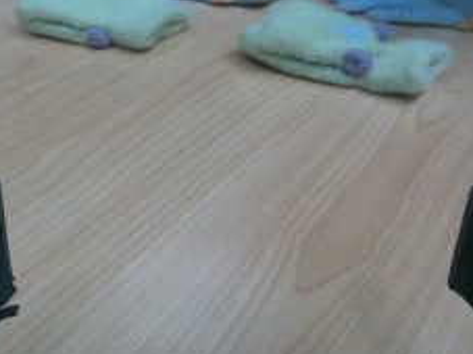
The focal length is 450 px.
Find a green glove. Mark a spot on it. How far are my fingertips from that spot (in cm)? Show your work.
Where the fingertips would meet: at (228, 209), depth: about 11.2 cm
Green glove: at (326, 46), depth: about 25.8 cm
Ahead = object depth - fingertip depth = 25.8 - 11.2 = 14.6 cm
Right of the fingertips: about 7.0 cm
Down from the fingertips: about -8.5 cm
Distance = sqrt(ahead^2 + right^2 + down^2) = sqrt(14.6^2 + 7.0^2 + (-8.5)^2) = 18.3 cm
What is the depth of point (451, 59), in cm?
26.3
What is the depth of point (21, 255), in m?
0.164
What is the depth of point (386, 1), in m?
0.342
